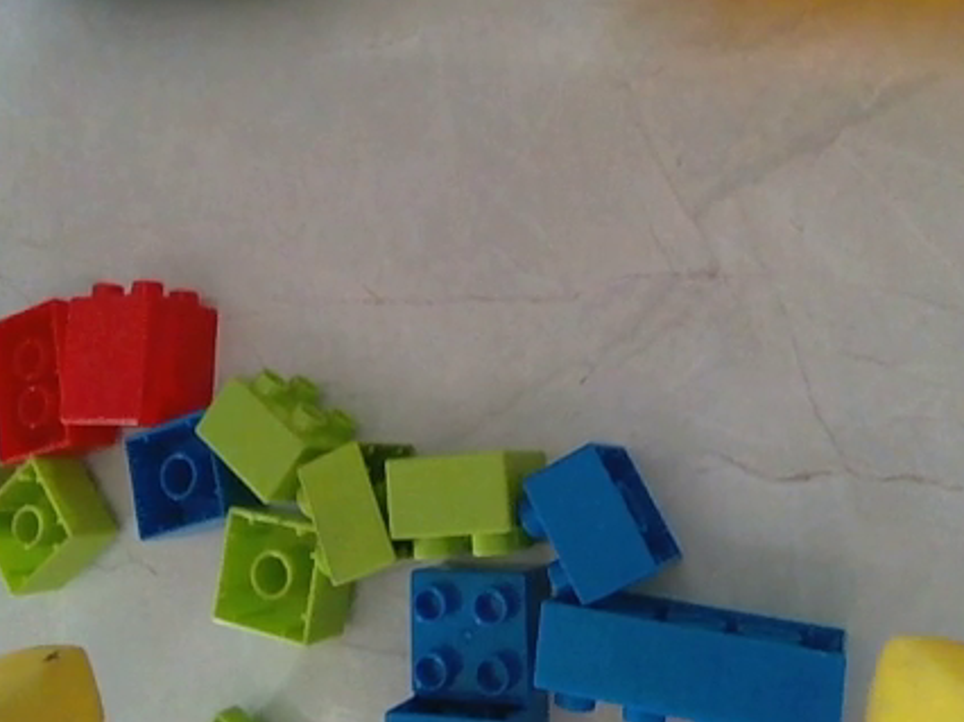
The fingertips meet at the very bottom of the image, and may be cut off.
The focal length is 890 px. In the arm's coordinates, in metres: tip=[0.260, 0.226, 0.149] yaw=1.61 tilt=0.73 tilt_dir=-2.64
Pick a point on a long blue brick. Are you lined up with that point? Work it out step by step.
Long blue brick: at (693, 673)
Where the gripper would land if it went straight down: (688, 585)
Gap right in the image ≈ 0.005 m
Gap up in the image ≈ -0.016 m
Image right, in the arm's axes = (cos(yaw), sin(yaw)) = (cos(1.61), sin(1.61)) = (-0.039, 0.999)
Image up, in the arm's axes = (-sin(yaw), cos(yaw)) = (-0.999, -0.039)
Move = gap right × image right + gap up × image up = 0.005 × (-0.039, 0.999) + (-0.016) × (-0.999, -0.039) = (0.016, 0.006) m
Target = tip + move = (0.260, 0.226) + (0.016, 0.006) = (0.276, 0.232) m
Distance to move = √(0.016² + 0.006²) = 0.017 m
Lined up (within 0.02 m)? 0.017 < 0.02, so yes
